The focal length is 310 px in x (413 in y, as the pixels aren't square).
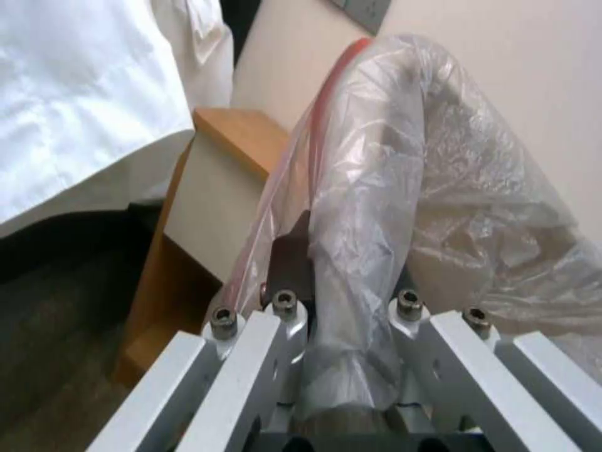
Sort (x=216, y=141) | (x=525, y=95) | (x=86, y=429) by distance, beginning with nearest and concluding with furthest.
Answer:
(x=216, y=141) → (x=86, y=429) → (x=525, y=95)

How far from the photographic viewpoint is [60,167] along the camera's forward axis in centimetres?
16.9

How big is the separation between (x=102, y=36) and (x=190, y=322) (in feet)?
2.022

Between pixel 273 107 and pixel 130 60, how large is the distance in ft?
2.009

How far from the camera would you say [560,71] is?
0.642 m

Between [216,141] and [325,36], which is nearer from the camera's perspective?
[216,141]

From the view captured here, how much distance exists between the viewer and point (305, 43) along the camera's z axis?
0.731m

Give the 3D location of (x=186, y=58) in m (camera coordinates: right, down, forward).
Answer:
(-0.201, -0.219, 0.533)

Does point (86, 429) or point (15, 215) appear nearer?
point (15, 215)

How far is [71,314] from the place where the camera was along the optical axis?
2.093 feet

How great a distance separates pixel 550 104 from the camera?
65.5 centimetres

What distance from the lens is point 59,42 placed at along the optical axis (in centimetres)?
17.1

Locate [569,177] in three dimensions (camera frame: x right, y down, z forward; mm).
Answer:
(584, -80, 674)

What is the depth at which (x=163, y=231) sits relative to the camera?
0.506m

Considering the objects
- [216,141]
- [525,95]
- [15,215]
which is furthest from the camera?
[525,95]

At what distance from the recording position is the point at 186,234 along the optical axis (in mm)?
498

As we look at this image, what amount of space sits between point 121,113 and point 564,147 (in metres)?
0.833

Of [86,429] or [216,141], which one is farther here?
[86,429]

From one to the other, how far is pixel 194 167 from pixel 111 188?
0.143 meters

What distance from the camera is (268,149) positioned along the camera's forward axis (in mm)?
528

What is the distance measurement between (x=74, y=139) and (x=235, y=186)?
289 mm

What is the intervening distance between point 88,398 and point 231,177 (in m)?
0.424

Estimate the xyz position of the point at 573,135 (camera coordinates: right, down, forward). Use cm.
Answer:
(57.9, -14.6, 65.8)
